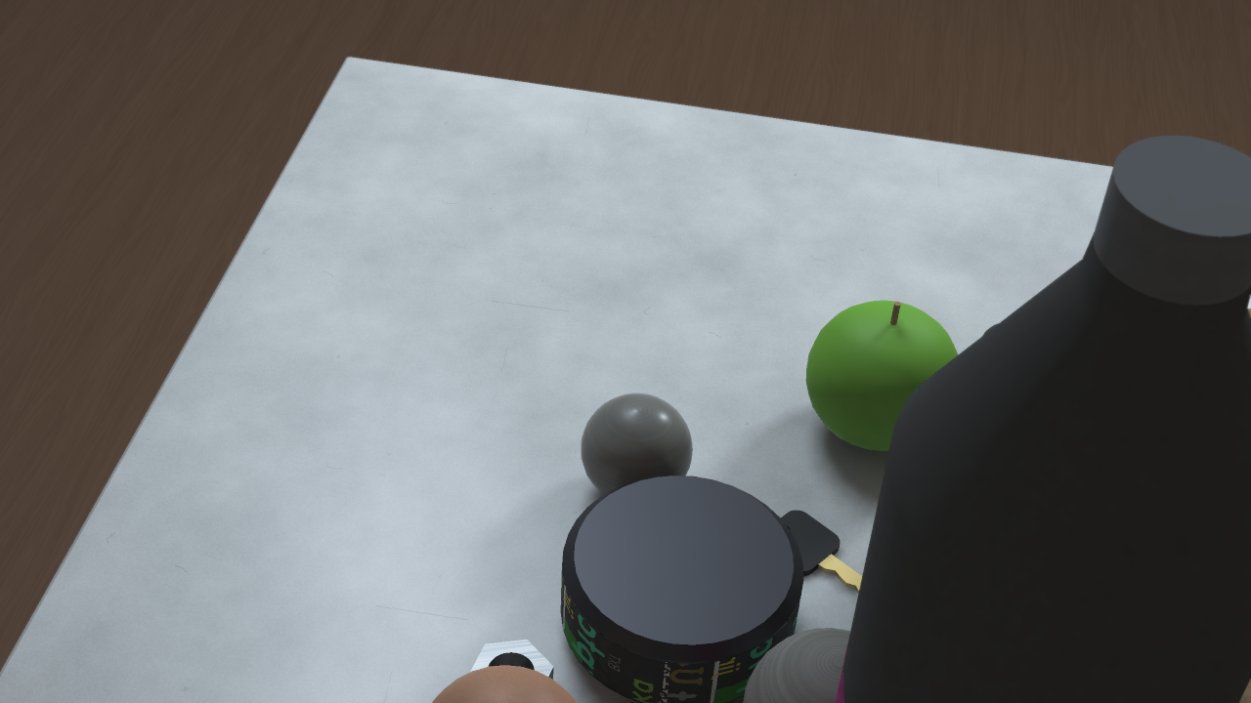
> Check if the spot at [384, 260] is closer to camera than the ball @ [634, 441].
no
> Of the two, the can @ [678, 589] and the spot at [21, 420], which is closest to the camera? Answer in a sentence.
Between the can @ [678, 589] and the spot at [21, 420], the one more in the foreground is the can @ [678, 589].
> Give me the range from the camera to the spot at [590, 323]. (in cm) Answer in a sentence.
Looking through the camera, the spot at [590, 323] is about 74.1 cm away.
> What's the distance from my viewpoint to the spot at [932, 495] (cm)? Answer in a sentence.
From where the picture was taken, the spot at [932, 495] is about 34.9 cm away.
